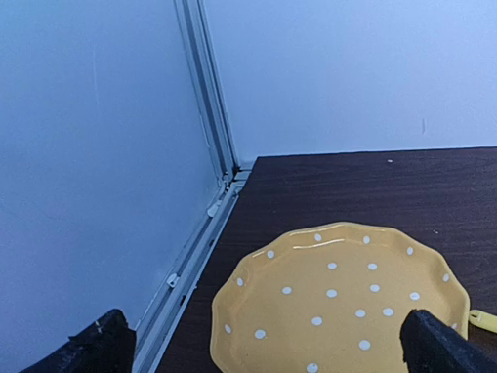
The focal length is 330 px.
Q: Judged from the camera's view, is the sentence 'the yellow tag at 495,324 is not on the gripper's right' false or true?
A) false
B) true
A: A) false
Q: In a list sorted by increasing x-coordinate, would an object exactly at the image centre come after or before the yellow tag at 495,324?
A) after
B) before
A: B) before
